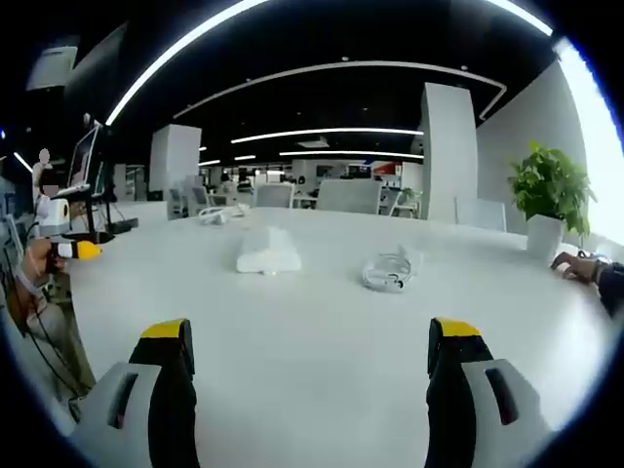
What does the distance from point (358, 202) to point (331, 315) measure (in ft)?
3.835

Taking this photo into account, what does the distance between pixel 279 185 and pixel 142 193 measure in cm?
435.6

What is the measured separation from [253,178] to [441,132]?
402.1cm

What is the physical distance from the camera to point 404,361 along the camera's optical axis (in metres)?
0.122

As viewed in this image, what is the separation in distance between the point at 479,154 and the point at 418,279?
10.384 feet

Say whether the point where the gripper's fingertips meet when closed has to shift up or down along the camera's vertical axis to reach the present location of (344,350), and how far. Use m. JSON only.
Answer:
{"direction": "down", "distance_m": 0.037}

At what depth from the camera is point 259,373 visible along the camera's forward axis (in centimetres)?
11.2

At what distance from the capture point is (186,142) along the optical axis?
3.662m

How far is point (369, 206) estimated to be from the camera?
48.96 inches

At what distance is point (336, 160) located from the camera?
435.9 cm

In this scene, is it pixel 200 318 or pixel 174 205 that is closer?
pixel 200 318

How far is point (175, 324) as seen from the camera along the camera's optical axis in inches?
3.23

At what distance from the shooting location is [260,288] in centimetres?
23.8

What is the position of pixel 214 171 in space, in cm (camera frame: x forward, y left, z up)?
(471.0, 247.8, 156.8)

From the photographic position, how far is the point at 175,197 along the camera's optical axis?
11.374ft

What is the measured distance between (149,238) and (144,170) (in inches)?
212.15

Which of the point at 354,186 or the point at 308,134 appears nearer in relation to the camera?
the point at 354,186

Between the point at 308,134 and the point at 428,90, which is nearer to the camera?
the point at 428,90

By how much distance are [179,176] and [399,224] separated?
4.406 meters

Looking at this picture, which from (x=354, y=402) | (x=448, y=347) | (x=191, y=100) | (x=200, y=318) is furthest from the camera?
(x=191, y=100)

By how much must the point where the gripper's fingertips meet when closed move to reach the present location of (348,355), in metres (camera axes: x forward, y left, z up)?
(0.006, -0.017, -0.038)

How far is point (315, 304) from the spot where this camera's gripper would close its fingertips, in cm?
8.4

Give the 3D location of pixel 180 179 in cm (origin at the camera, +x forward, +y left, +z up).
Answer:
(367.3, 277.3, 111.9)

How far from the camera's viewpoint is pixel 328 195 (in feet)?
4.695

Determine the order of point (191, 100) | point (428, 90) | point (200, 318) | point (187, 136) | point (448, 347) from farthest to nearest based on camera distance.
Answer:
point (187, 136)
point (191, 100)
point (428, 90)
point (200, 318)
point (448, 347)

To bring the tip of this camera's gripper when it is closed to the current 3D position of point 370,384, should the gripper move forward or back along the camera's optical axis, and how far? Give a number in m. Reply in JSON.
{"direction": "back", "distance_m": 0.024}

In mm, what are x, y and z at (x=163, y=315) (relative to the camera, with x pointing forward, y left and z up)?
(154, 147, -83)
